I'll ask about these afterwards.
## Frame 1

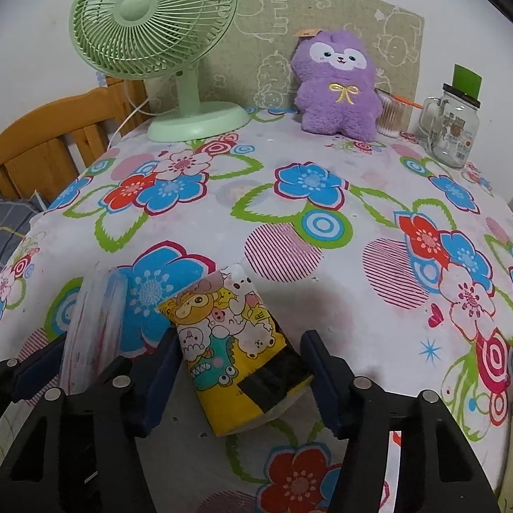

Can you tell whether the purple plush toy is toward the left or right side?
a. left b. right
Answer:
b
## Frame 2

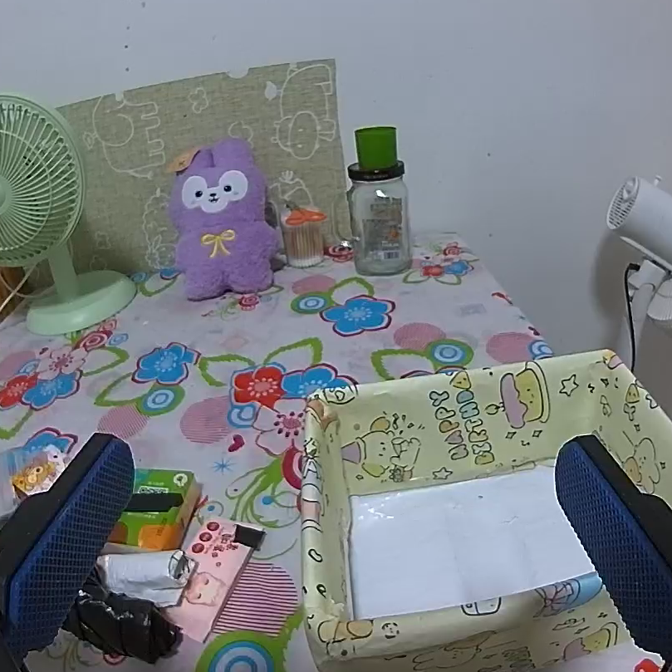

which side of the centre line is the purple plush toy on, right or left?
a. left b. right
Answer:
a
